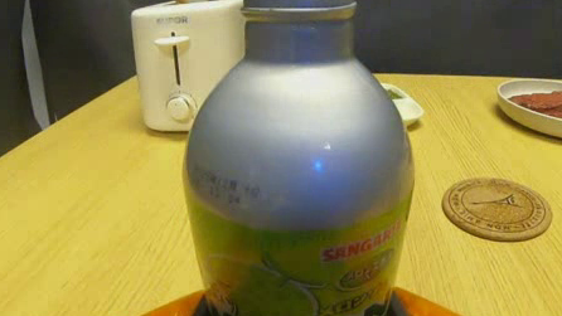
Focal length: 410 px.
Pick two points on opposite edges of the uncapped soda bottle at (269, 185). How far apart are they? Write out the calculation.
True size ≈ 5.4 cm
Opposite edges: (185, 190), (412, 178)
Size in the image = √((412 − 185)² + (190 − 178)²) = 227 px
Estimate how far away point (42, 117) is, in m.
0.818
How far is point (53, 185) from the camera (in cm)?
34.8
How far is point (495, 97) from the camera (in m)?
0.550
